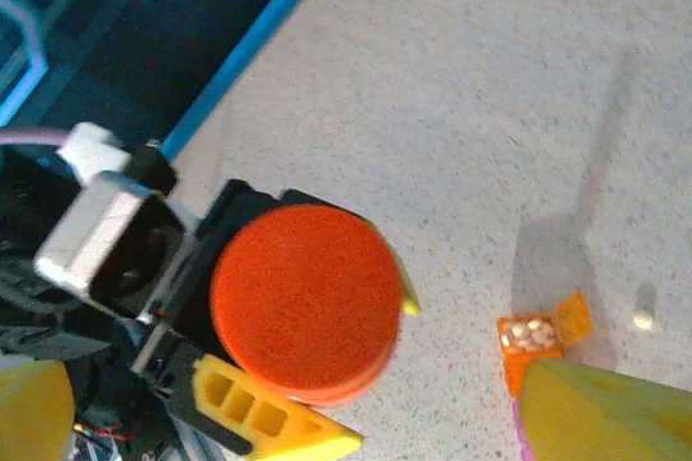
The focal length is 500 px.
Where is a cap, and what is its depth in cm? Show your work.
Pixel: (305, 304)
Endpoints: (276, 393), (338, 209)
Size in pixels = sqrt((338 - 276)^2 + (393 - 209)^2) = 194 px
Real size ≈ 5.1 cm
Depth = focal length * real size / size in pixels = 500 * 5.1 / 194 = 13.1 cm
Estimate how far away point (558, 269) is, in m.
0.378
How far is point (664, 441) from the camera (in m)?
0.062
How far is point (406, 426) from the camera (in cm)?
39.2
